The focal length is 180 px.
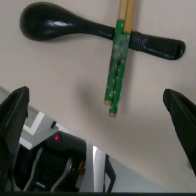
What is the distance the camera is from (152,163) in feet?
0.59

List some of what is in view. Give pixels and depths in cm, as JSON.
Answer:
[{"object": "black spoon", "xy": [57, 27], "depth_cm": 17.1}, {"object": "chopsticks", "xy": [116, 65], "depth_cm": 15.9}]

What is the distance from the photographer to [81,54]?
0.605 ft

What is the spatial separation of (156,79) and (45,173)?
789mm

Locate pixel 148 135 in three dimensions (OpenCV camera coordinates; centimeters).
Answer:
(5.0, 3.7, 18.0)

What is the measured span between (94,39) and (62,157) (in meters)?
0.75

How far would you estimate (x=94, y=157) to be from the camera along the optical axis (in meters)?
0.77

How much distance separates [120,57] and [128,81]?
31 mm

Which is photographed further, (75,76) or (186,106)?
(75,76)

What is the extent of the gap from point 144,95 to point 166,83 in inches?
0.94

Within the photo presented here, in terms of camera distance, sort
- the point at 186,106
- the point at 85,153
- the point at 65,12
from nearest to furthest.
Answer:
1. the point at 186,106
2. the point at 65,12
3. the point at 85,153

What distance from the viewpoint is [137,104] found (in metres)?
0.18

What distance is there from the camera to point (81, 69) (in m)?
0.18

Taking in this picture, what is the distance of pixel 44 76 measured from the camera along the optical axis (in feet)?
0.61

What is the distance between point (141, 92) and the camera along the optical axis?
18.1cm

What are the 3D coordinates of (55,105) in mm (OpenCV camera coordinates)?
(-46, 8, 187)

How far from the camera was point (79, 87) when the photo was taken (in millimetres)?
185
